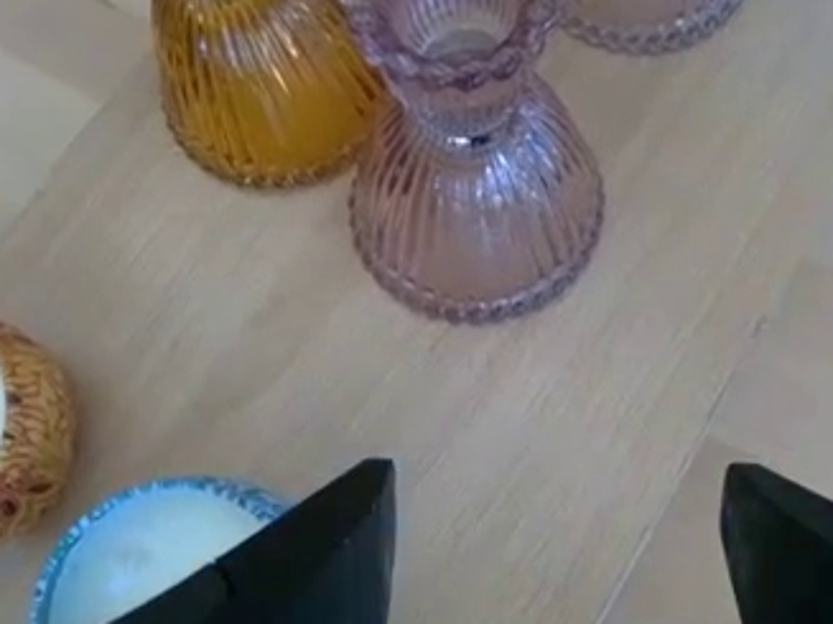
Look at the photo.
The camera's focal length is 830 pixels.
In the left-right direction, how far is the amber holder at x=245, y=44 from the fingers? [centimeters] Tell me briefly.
Best guess: 7.1 cm to the left.
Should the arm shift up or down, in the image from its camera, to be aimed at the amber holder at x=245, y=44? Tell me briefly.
Shift up.
